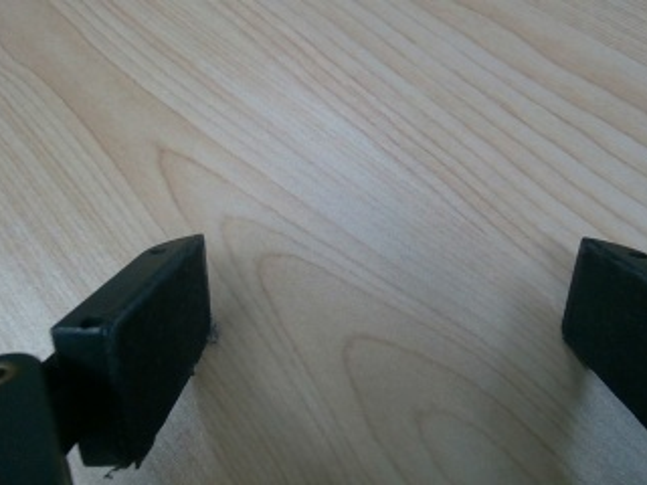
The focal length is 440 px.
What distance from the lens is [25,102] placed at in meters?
0.138

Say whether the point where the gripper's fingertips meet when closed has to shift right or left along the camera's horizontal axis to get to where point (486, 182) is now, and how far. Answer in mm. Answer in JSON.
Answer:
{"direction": "right", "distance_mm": 30}

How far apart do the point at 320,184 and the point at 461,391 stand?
6.2 centimetres

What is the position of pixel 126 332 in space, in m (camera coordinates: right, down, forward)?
(-0.027, 0.012, 0.061)

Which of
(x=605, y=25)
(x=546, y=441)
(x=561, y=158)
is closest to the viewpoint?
(x=546, y=441)

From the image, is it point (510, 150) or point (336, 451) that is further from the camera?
point (510, 150)

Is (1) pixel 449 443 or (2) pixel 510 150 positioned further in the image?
(2) pixel 510 150

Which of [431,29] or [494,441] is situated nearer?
[494,441]

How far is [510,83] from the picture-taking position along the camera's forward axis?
0.133m

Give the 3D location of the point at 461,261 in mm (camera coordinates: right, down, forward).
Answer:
(34, 5, 106)

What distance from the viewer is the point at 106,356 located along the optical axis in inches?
2.30

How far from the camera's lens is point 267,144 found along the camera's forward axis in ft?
0.412

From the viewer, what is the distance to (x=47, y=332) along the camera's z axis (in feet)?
0.335

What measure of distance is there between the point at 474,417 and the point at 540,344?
0.075 feet

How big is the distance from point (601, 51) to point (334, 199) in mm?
104

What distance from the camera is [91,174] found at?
0.404 ft

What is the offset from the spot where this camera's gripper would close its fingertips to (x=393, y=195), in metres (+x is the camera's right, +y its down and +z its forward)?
(0.005, -0.019, 0.004)

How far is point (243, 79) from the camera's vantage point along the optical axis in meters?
0.138

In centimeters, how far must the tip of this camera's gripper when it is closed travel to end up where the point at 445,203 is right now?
2.5

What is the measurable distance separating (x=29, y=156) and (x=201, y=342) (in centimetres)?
8.0

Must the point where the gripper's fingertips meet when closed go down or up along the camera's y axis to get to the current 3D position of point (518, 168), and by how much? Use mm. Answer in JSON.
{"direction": "up", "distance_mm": 27}

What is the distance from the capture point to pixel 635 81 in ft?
0.431

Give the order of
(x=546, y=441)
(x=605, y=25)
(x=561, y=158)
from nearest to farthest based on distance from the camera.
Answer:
1. (x=546, y=441)
2. (x=561, y=158)
3. (x=605, y=25)

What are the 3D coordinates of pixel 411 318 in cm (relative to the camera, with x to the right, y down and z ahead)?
(2.0, 1.7, 10.0)

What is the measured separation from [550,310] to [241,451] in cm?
7.5

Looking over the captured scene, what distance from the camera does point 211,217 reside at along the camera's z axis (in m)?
0.115

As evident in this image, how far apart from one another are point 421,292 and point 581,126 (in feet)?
0.237
